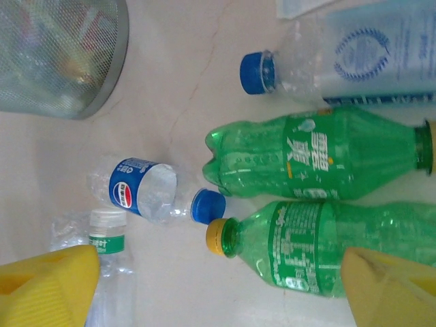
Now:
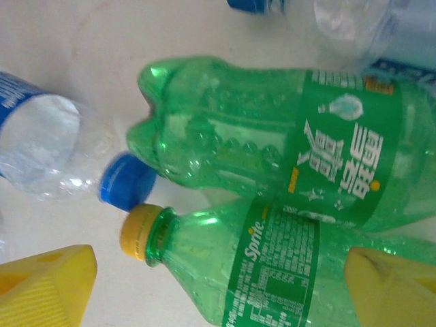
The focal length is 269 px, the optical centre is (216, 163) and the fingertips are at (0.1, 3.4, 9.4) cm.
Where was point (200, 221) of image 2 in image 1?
[251, 218]
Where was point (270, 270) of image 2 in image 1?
[291, 229]
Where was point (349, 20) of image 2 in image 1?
[299, 85]
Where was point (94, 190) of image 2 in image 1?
[188, 216]
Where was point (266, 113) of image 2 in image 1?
[269, 140]
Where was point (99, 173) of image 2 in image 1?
[190, 204]
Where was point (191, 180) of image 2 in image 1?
[241, 189]
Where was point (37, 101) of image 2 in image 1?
[154, 167]
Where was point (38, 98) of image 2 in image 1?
[154, 166]
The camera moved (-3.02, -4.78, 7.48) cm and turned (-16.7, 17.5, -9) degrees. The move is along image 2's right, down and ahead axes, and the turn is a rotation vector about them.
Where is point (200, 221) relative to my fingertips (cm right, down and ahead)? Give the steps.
Same point in image 1: (251, 218)
Lens distortion: small
With the camera's turn undone = (251, 218) rotated by (16.7, -17.5, 9) degrees = (165, 137)
Disparity in y = 137 - 221 = -84 px
Pixels from centre = 137 - 163 = -26 px
Depth = (focal length × move down - pixels from centre × move ahead) / disparity = (269 × (-4.78) - (-26) × 7.48) / (-84) = (-1285.82 - (-194.48)) / (-84) = -1091.34 / (-84) = 13.0 cm
Right of the camera = (x - centre x) × depth / focal length = (200 - 216) × 13.0 / 269 = -0.8 cm
Down from the camera = (y - centre y) × depth / focal length = (221 - 163) × 13.0 / 269 = 2.8 cm
From the fingertips = (right, down, depth) - fingertips = (-0.8, 2.8, 13.0) - (0.1, 3.4, 9.4) = (-0.9, -0.6, 3.6) cm
Is that point where the fingertips would close? no
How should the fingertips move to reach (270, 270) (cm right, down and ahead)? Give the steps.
Same point in image 1: (291, 229)
Lens distortion: small
With the camera's turn undone = (291, 229) rotated by (16.7, -17.5, 9) degrees = (201, 152)
Disparity in y = 152 - 270 = -118 px
Pixels from centre = 152 - 163 = -11 px
Depth = (focal length × move down - pixels from centre × move ahead) / disparity = (269 × (-4.78) - (-11) × 7.48) / (-118) = (-1285.82 - (-82.28)) / (-118) = -1203.54 / (-118) = 10.2 cm
Right of the camera = (x - centre x) × depth / focal length = (270 - 216) × 10.2 / 269 = 2.0 cm
Down from the camera = (y - centre y) × depth / focal length = (270 - 163) × 10.2 / 269 = 4.1 cm
From the fingertips = (right, down, depth) - fingertips = (2.0, 4.1, 10.2) - (0.1, 3.4, 9.4) = (1.9, 0.7, 0.8) cm
Is that point where the fingertips would close? maybe
